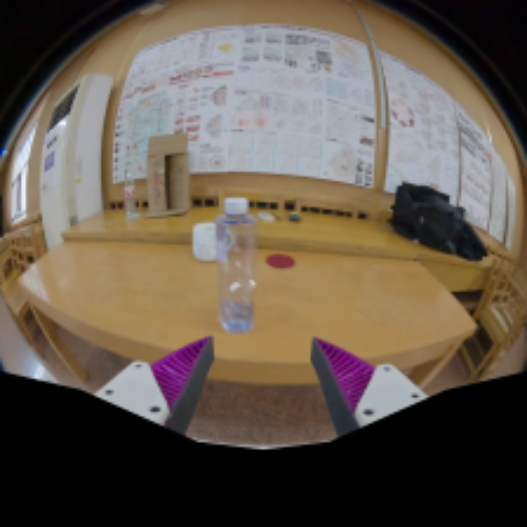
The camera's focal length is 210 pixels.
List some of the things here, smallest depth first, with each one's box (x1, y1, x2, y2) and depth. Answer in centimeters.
clear plastic bottle: [216, 198, 256, 334]; 28.6 cm
white cup: [193, 224, 216, 261]; 55.5 cm
red round coaster: [266, 254, 294, 268]; 64.5 cm
cardboard box: [146, 134, 191, 216]; 85.4 cm
clear plastic bottle: [125, 172, 139, 221]; 89.3 cm

